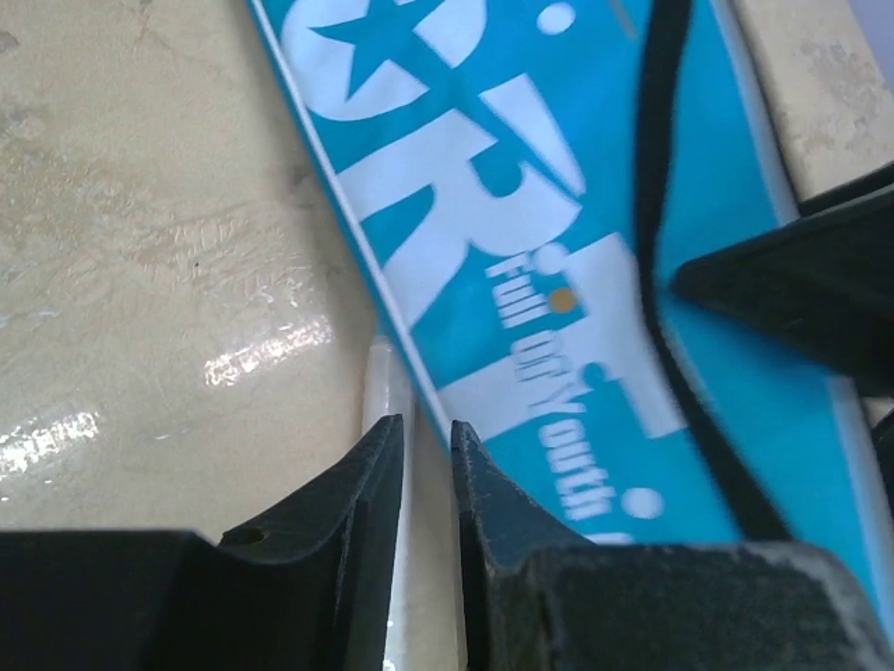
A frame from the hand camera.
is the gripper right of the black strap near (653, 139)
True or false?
false

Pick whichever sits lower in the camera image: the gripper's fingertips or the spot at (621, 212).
the gripper's fingertips

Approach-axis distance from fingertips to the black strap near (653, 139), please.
about 5.2in

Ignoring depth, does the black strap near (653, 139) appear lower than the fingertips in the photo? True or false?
false

